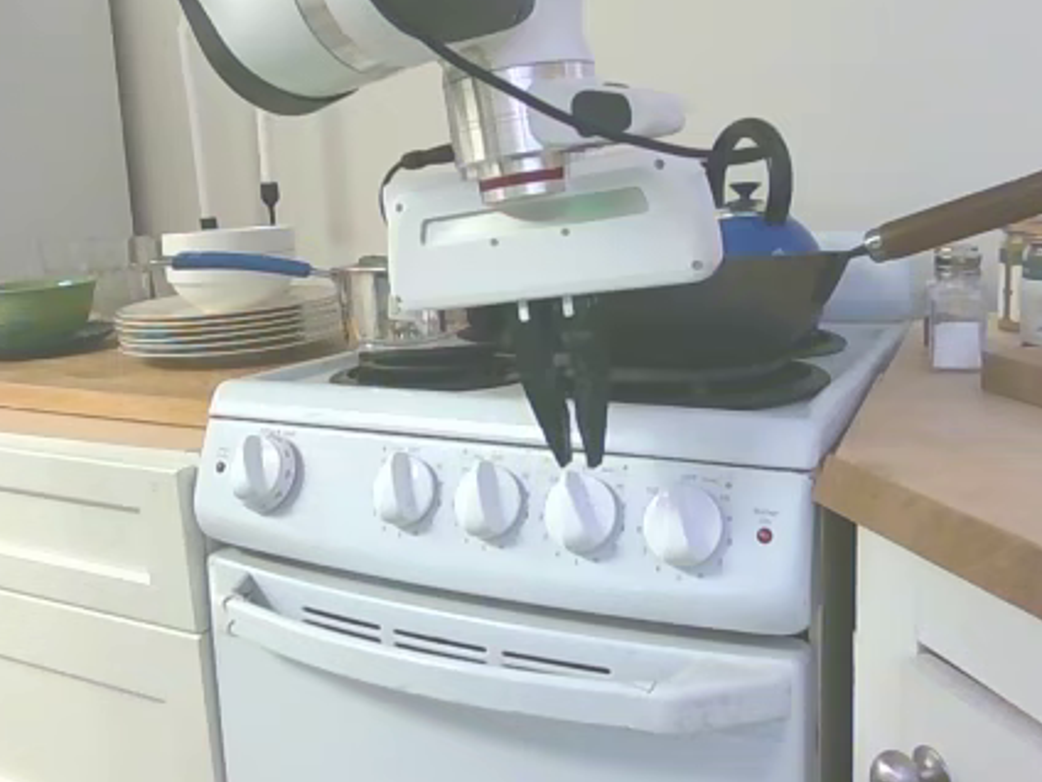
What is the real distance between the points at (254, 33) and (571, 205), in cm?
18.6
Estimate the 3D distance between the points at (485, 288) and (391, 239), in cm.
6.9
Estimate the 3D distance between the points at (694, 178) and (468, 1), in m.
0.148
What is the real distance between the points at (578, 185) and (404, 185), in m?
0.123
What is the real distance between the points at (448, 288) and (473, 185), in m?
0.063
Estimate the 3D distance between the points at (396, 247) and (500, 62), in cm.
13.5
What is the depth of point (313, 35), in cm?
46.9
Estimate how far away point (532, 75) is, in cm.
50.9
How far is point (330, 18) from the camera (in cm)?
45.4
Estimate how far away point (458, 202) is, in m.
0.562
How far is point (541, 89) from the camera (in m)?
0.510
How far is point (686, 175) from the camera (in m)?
0.496
